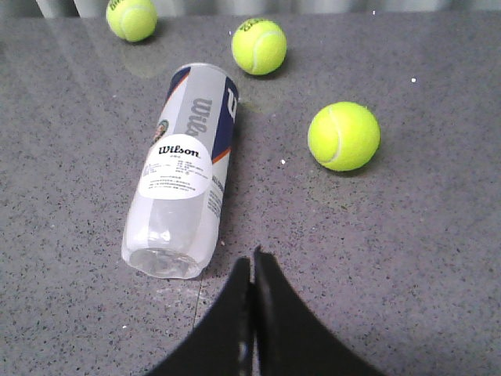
Can I get the width of the tennis ball near (343, 132)?
a) 0.011 m
b) 0.066 m
c) 0.021 m
d) 0.037 m
Answer: b
